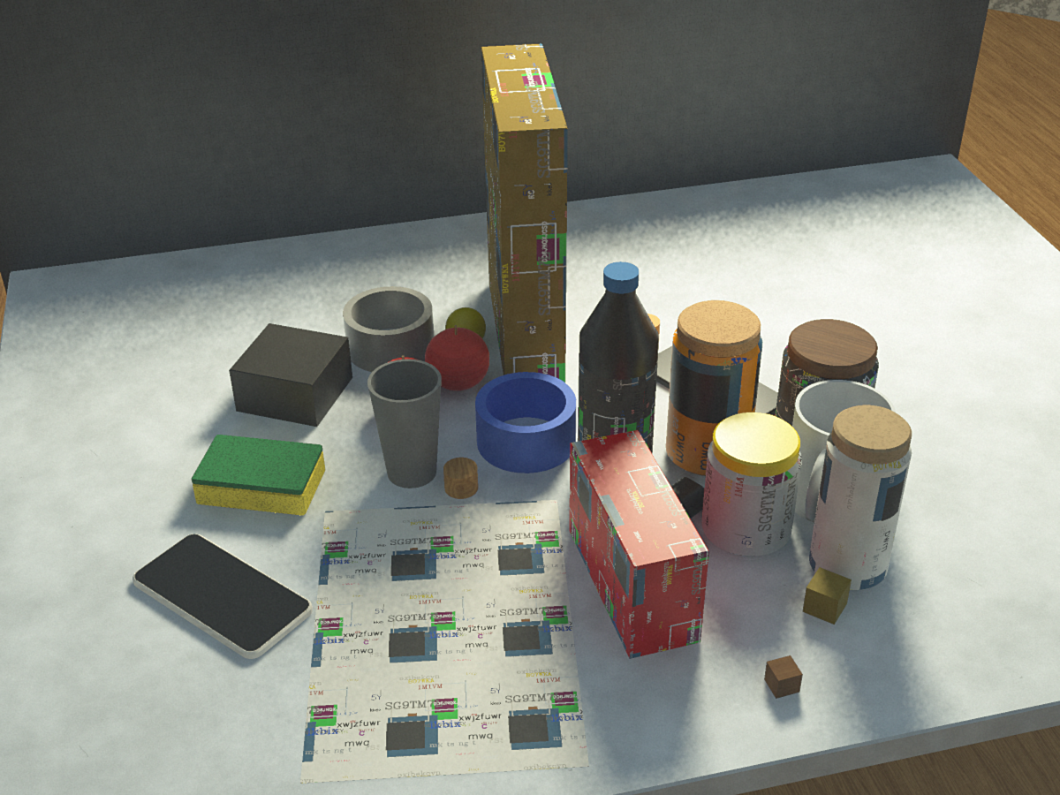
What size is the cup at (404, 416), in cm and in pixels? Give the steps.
Real size ≈ 11.7 cm
Edges: (404, 359), (404, 487)
Size in the image = 487 - 359 = 128 px
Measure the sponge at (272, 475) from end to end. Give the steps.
Real size ≈ 11.1 cm
Edges: (197, 468), (320, 480)
Size in the image = √((320 - 197)² + (480 - 468)²) = 124 px
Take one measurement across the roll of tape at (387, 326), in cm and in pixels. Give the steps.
Real size ≈ 9.0 cm
Edges: (346, 335), (432, 317)
Size in the image = √((432 - 346)² + (335 - 317)²) = 88 px
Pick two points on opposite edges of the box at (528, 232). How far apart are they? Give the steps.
Real size ≈ 32.6 cm
Edges: (522, 45), (533, 372)
Size in the image = √((533 - 522)² + (372 - 45)²) = 327 px
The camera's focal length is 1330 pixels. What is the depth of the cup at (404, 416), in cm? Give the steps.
Depth = focal length · real size / size in the image = 1330 · 11.7 / 128 = 121.6 cm
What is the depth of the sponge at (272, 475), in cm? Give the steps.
Depth = focal length · real size / size in the image = 1330 · 11.1 / 124 = 119.1 cm
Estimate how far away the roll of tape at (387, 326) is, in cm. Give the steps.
Depth = focal length · real size / size in the image = 1330 · 9.0 / 88 = 136.0 cm
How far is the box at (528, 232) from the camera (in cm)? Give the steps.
Depth = focal length · real size / size in the image = 1330 · 32.6 / 327 = 132.6 cm
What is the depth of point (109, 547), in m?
1.17
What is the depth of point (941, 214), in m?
1.63
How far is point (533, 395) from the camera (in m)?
1.30
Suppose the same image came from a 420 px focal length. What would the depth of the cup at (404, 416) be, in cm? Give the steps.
Depth = focal length · real size / size in the image = 420 · 11.7 / 128 = 38.4 cm
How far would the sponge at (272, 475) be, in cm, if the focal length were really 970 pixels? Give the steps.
Depth = focal length · real size / size in the image = 970 · 11.1 / 124 = 86.8 cm
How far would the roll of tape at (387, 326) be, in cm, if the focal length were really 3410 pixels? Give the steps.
Depth = focal length · real size / size in the image = 3410 · 9.0 / 88 = 348.8 cm
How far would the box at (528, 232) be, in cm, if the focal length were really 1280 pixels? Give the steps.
Depth = focal length · real size / size in the image = 1280 · 32.6 / 327 = 127.6 cm
